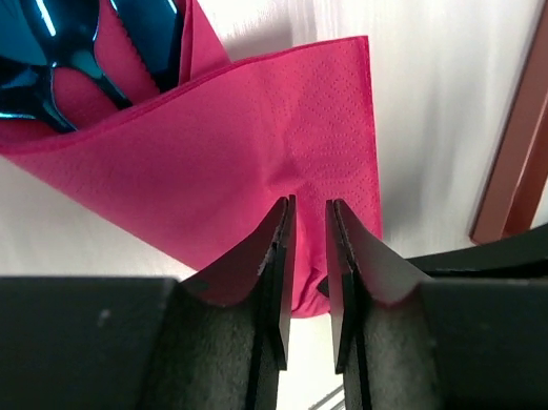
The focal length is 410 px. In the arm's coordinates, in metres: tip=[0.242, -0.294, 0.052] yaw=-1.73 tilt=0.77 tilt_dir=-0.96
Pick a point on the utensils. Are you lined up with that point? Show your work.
Utensils: at (55, 0)
Going straight down, the gripper lands at: (267, 181)
Error right in the image ≈ -0.063 m
Error up in the image ≈ 0.071 m
Image right, in the arm's axes = (cos(yaw), sin(yaw)) = (cos(-1.73), sin(-1.73)) = (-0.159, -0.987)
Image up, in the arm's axes = (-sin(yaw), cos(yaw)) = (0.987, -0.159)
Move = error right × image right + error up × image up = -0.063 × (-0.159, -0.987) + 0.071 × (0.987, -0.159) = (0.080, 0.051) m
Goal = tip + move = (0.242, -0.294) + (0.080, 0.051) = (0.322, -0.243) m
Length of the move = √(0.080² + 0.051²) = 0.095 m
Lined up (within 0.02 m)? 0.095 ≥ 0.02, so no
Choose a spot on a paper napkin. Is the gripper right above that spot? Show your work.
Paper napkin: at (245, 147)
Going straight down, the gripper lands at: (267, 181)
Error right in the image ≈ -0.010 m
Error up in the image ≈ 0.018 m
Image right, in the arm's axes = (cos(yaw), sin(yaw)) = (cos(-1.73), sin(-1.73)) = (-0.159, -0.987)
Image up, in the arm's axes = (-sin(yaw), cos(yaw)) = (0.987, -0.159)
Move = error right × image right + error up × image up = -0.010 × (-0.159, -0.987) + 0.018 × (0.987, -0.159) = (0.019, 0.007) m
Goal = tip + move = (0.242, -0.294) + (0.019, 0.007) = (0.261, -0.287) m
Length of the move = √(0.019² + 0.007²) = 0.02025 m
Lined up (within 0.02 m)? 0.02025 ≥ 0.02, so no
